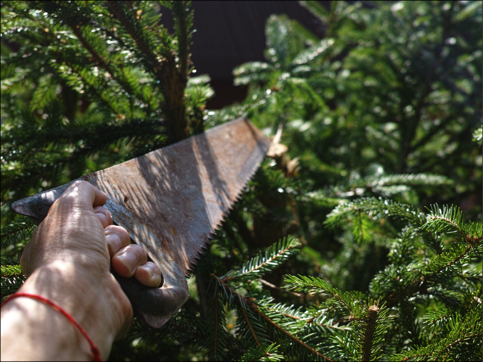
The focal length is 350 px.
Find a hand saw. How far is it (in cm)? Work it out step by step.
Position in the image: (172, 205)
Edges: (112, 270), (255, 128)
Span in pixels = √((255 - 112)² + (270 - 128)²) = 202 px
Physical span ≈ 23.0 cm
Distance from the camera = focal length · physical span / span in pixels = 350 · 23.0 / 202 = 39.9 cm
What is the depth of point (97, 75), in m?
0.599
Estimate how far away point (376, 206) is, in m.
0.492
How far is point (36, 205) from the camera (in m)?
0.313
